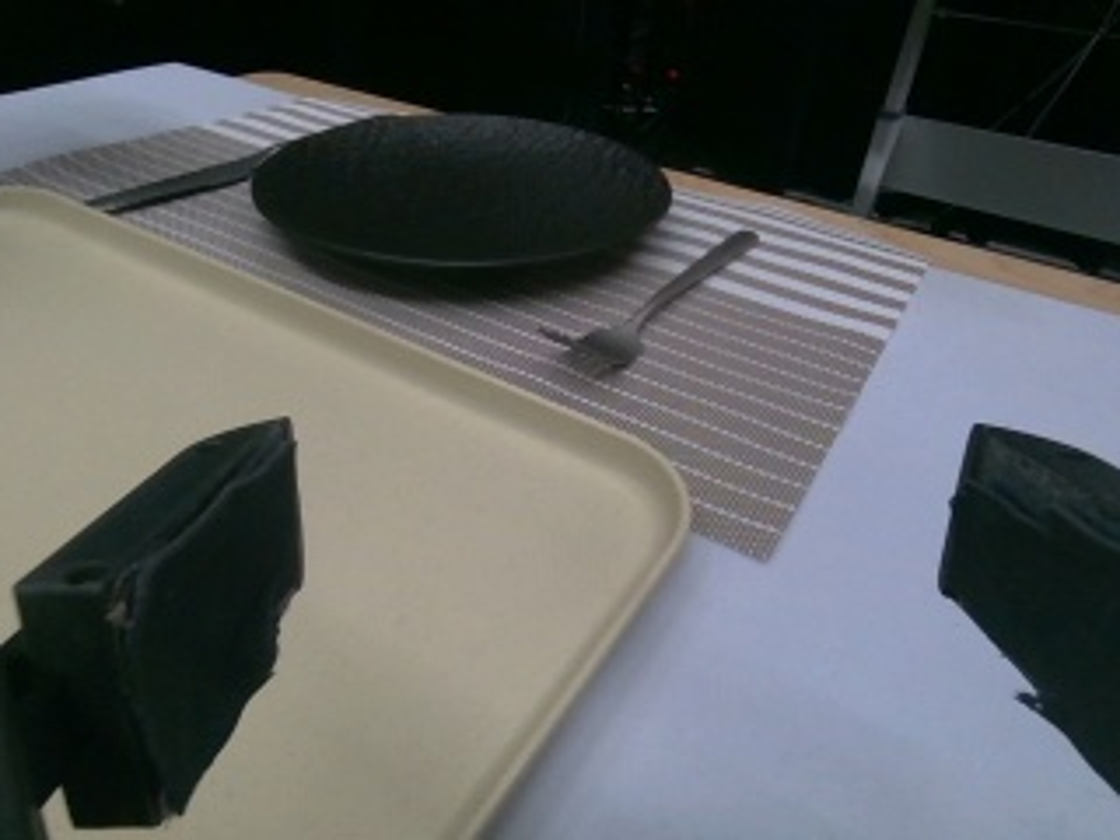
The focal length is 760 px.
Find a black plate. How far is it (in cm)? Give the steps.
Position in the image: (449, 190)
Endpoints: (253, 192), (666, 192)
Size in pixels = 666 - 253 = 413 px
Real size ≈ 20.1 cm
Distance from the camera = focal length · real size / size in pixels = 760 · 20.1 / 413 = 37.0 cm
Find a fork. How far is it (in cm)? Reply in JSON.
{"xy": [603, 351], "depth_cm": 30.0}
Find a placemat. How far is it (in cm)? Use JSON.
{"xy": [740, 393], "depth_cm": 28.5}
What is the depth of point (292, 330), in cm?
29.4
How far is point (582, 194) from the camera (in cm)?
40.1
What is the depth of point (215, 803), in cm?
15.6
